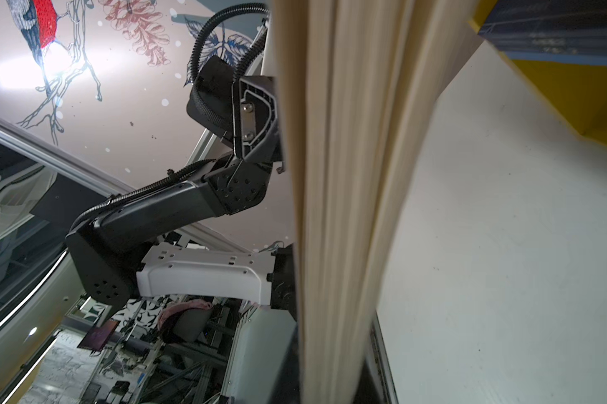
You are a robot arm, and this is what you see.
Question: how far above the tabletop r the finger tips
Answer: I'd estimate 24.0 centimetres.

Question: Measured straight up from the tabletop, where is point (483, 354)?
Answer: Its height is 0.0 centimetres.

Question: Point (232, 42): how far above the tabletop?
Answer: It's 41.1 centimetres up.

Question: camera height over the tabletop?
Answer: It's 29.2 centimetres up.

